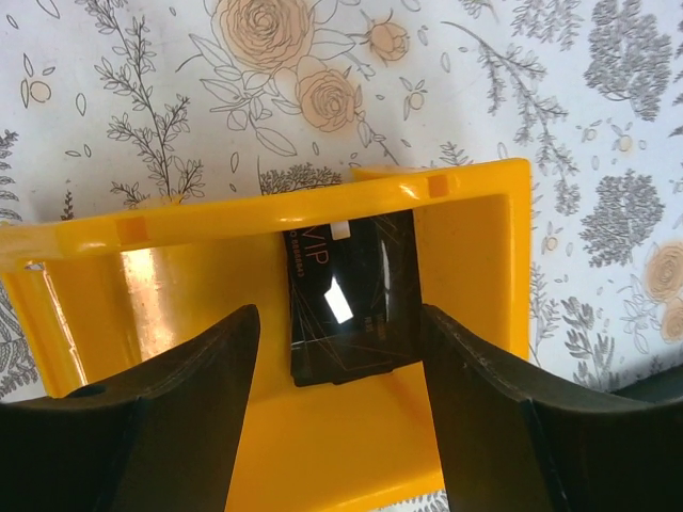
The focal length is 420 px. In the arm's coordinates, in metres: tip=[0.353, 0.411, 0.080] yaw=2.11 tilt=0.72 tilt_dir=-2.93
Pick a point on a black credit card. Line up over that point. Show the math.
Black credit card: at (354, 283)
Where the gripper would land: (308, 281)
Offset right in the image ≈ 0.022 m
Offset up in the image ≈ -0.002 m
Image right, in the arm's axes = (cos(yaw), sin(yaw)) = (cos(2.11), sin(2.11)) = (-0.513, 0.858)
Image up, in the arm's axes = (-sin(yaw), cos(yaw)) = (-0.858, -0.513)
Move = offset right × image right + offset up × image up = 0.022 × (-0.513, 0.858) + (-0.002) × (-0.858, -0.513) = (-0.010, 0.020) m
Target = tip + move = (0.353, 0.411) + (-0.010, 0.020) = (0.343, 0.431) m
Length of the move = √((-0.010)² + 0.020²) = 0.022 m
Lined up to begin with (within 0.02 m)? 0.022 ≥ 0.02, so no
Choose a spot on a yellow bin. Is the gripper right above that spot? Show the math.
Yellow bin: at (110, 290)
Where the gripper would land: (308, 281)
Offset right in the image ≈ -0.087 m
Offset up in the image ≈ 0.001 m
Image right, in the arm's axes = (cos(yaw), sin(yaw)) = (cos(2.11), sin(2.11)) = (-0.513, 0.858)
Image up, in the arm's axes = (-sin(yaw), cos(yaw)) = (-0.858, -0.513)
Move = offset right × image right + offset up × image up = -0.087 × (-0.513, 0.858) + 0.001 × (-0.858, -0.513) = (0.044, -0.075) m
Target = tip + move = (0.353, 0.411) + (0.044, -0.075) = (0.397, 0.336) m
Length of the move = √(0.044² + (-0.075)²) = 0.087 m
Lined up (within 0.02 m)? 0.087 ≥ 0.02, so no
